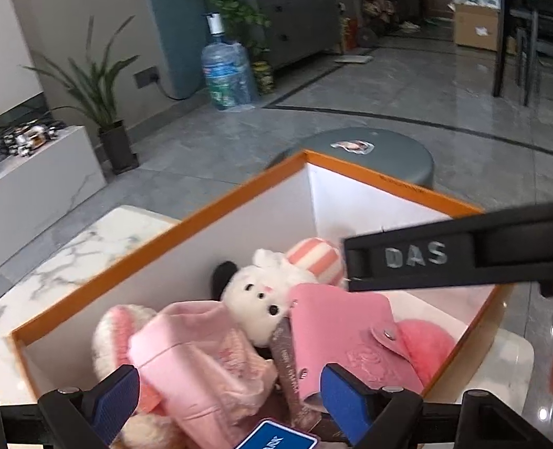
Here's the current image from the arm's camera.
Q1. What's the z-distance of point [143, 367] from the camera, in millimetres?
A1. 191mm

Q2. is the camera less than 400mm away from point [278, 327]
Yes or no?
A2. Yes

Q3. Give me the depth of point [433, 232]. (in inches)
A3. 4.3in

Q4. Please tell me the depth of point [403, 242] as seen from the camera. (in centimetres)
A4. 11.8cm

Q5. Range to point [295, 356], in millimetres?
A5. 216mm

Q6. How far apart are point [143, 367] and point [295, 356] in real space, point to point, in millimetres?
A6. 86mm

